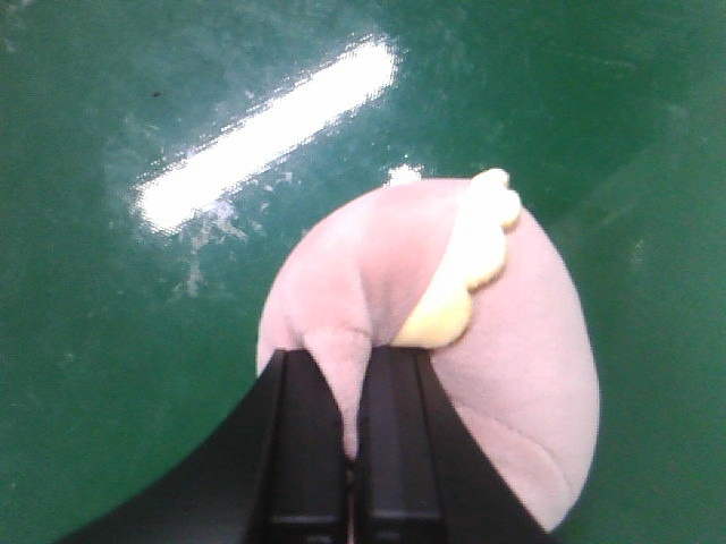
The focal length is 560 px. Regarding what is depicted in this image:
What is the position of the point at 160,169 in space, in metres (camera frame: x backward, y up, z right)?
(-0.189, 0.027, -0.063)

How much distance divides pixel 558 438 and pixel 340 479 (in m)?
0.063

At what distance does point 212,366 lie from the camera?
0.172 metres

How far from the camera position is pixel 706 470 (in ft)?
0.532

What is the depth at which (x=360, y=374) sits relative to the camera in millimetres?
103

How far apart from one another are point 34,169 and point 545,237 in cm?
16.4

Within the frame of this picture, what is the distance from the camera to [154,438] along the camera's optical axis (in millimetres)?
167

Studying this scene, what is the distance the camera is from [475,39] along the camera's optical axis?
0.200 metres

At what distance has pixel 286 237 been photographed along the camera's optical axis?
7.20 inches

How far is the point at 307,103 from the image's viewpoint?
7.68 inches

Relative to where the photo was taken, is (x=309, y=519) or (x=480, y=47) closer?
(x=309, y=519)

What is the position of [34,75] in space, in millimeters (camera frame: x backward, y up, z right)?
(-200, 61, -111)

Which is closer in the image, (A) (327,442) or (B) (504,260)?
(A) (327,442)

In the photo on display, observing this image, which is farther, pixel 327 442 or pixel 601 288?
pixel 601 288

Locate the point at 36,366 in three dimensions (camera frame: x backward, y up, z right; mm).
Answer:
(-173, -36, -95)

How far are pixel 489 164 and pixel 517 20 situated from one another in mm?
57

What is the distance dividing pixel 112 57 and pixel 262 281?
0.326 feet

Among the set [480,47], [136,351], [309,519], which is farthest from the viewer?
[480,47]

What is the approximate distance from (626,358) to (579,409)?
5.4 centimetres

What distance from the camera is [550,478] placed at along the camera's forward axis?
12.3 centimetres

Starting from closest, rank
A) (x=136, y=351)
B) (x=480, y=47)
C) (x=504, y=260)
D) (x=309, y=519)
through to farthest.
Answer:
1. (x=309, y=519)
2. (x=504, y=260)
3. (x=136, y=351)
4. (x=480, y=47)

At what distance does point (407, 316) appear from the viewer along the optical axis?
11.4cm

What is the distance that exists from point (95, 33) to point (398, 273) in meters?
0.158
